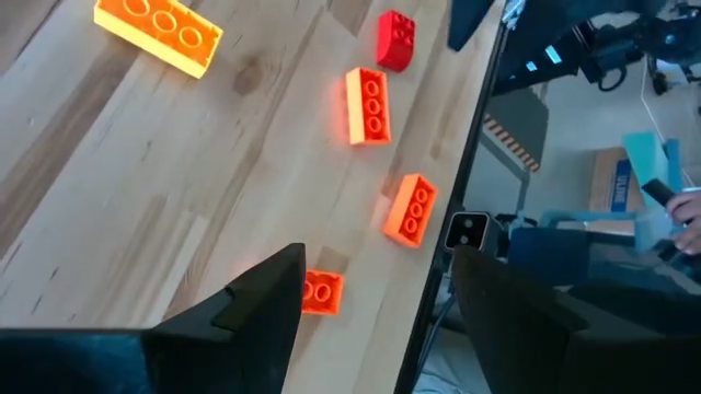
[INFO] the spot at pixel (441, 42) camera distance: 0.41 m
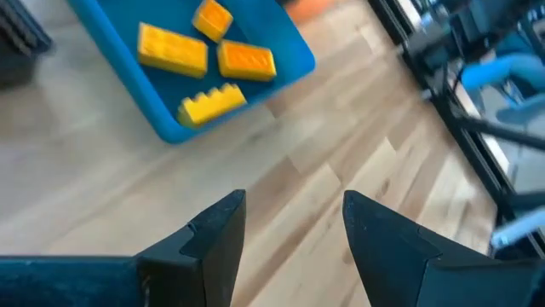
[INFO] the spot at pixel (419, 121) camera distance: 0.53 m
